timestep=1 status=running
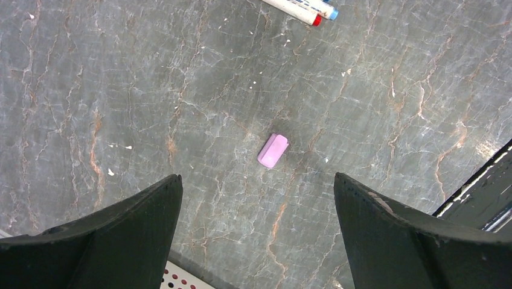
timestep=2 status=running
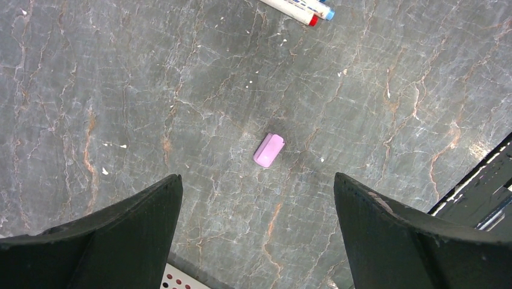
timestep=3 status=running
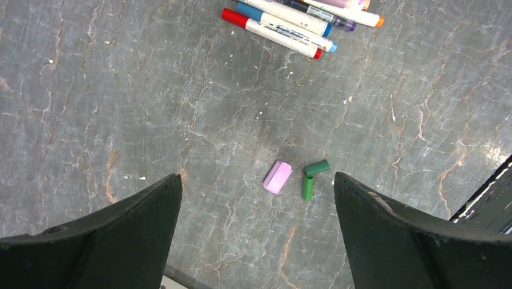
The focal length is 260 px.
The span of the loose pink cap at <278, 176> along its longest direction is 43 mm.
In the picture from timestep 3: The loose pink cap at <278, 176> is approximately 24 mm in width.
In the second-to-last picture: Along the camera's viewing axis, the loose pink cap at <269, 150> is 314 mm out.
